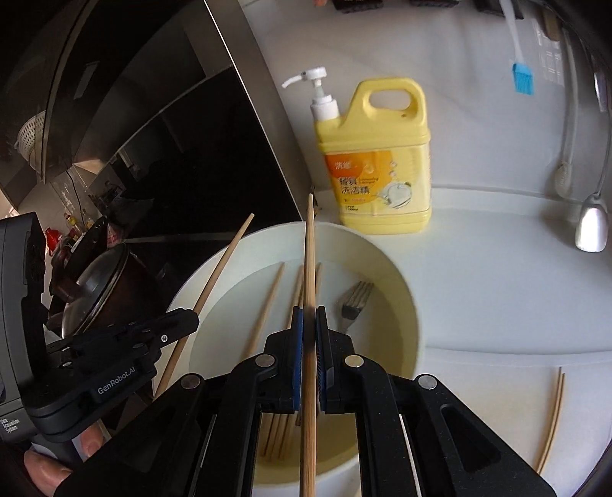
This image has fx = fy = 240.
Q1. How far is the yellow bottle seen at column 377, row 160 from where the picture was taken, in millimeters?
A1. 248 mm.

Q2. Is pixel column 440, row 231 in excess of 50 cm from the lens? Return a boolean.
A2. False

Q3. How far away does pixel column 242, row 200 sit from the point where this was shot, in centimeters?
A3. 38.6 cm.

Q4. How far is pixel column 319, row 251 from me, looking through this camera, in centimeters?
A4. 30.2 cm.

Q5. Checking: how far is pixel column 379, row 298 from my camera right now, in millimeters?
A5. 247 mm.

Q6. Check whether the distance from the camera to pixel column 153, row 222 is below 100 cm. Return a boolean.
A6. True

